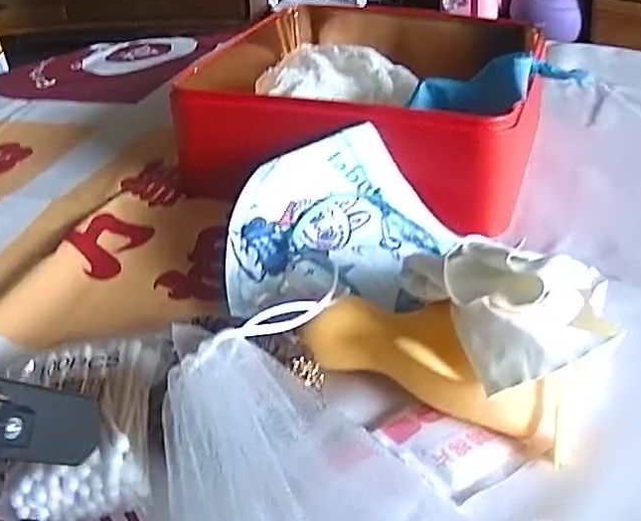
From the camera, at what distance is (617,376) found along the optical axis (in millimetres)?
260

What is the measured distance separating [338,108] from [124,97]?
0.256 m

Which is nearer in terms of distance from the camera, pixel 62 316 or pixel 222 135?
pixel 62 316

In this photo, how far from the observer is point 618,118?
468 mm

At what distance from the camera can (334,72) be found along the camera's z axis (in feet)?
1.372

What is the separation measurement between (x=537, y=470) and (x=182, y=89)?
0.250 meters

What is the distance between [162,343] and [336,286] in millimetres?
77

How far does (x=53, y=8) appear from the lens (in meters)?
1.955

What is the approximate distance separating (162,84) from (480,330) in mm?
409

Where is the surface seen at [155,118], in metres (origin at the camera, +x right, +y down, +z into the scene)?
(-0.112, -0.099, 0.495)

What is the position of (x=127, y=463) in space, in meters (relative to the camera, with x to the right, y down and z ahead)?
(-0.056, 0.059, 0.205)

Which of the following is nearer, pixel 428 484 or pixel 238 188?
pixel 428 484

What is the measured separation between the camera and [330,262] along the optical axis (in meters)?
0.307

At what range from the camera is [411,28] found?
0.484 m

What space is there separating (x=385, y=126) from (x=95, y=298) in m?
0.151

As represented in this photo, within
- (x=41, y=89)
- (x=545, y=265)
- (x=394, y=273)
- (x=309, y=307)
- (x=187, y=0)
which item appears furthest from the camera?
(x=187, y=0)

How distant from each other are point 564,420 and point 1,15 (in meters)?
2.219

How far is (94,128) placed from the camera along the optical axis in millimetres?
488

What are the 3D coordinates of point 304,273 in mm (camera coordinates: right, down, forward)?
(-7, 5, 303)

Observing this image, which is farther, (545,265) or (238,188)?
(238,188)

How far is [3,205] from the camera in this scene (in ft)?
1.324

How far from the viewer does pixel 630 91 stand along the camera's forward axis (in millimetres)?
506

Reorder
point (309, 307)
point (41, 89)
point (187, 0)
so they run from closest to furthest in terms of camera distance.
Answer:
point (309, 307) → point (41, 89) → point (187, 0)
